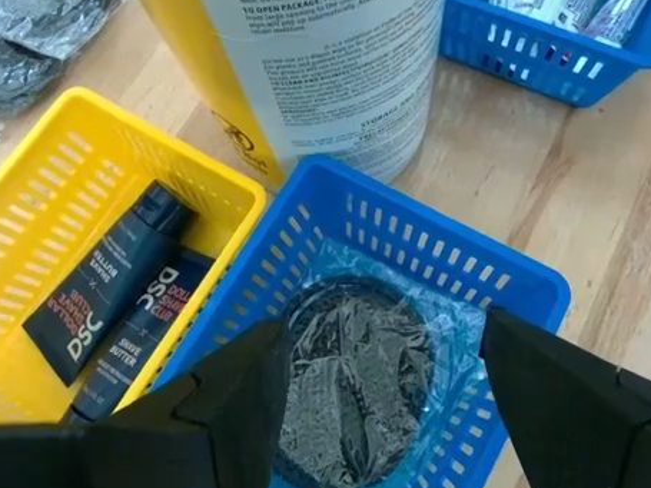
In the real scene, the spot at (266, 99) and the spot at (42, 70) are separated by 0.201 metres, point to point.
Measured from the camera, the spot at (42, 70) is 0.277 metres away.
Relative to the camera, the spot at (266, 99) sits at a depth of 0.153 metres.
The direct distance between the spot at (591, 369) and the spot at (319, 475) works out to 0.152 metres.
